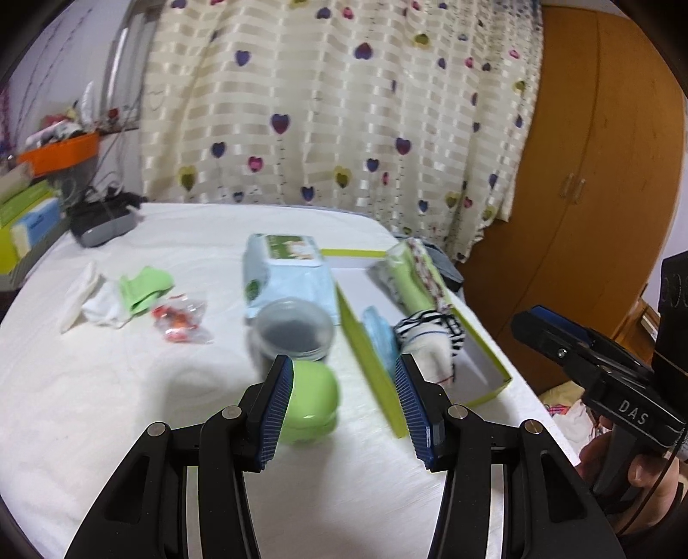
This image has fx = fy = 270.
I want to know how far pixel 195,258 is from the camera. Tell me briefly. Its depth is about 354 mm.
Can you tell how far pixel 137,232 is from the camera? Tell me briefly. It's 375 mm away.
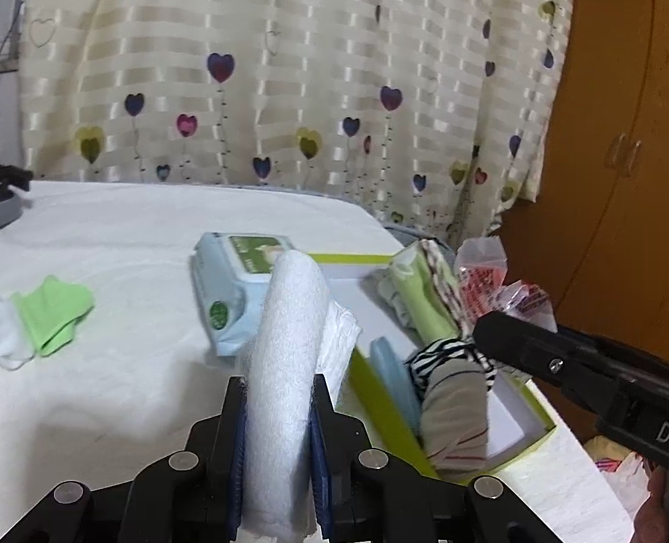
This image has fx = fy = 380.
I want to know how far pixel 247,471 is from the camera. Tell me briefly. Its depth is about 89 mm.
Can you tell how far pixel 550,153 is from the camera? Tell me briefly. It's 955 mm away.
